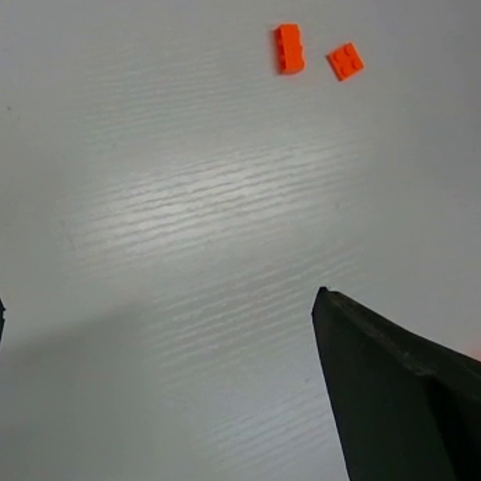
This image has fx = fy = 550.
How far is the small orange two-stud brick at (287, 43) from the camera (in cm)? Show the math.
Real size ≈ 2.6 cm
Opposite edges: (285, 24), (292, 73)
Size in the image = sqrt((292 - 285)^2 + (73 - 24)^2) = 49 px
Distance from the camera = focal length * real size / size in the image = 550 * 2.6 / 49 = 29.2 cm
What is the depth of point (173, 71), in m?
0.265
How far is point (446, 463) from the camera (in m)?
0.077
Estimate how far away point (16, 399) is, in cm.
23.7
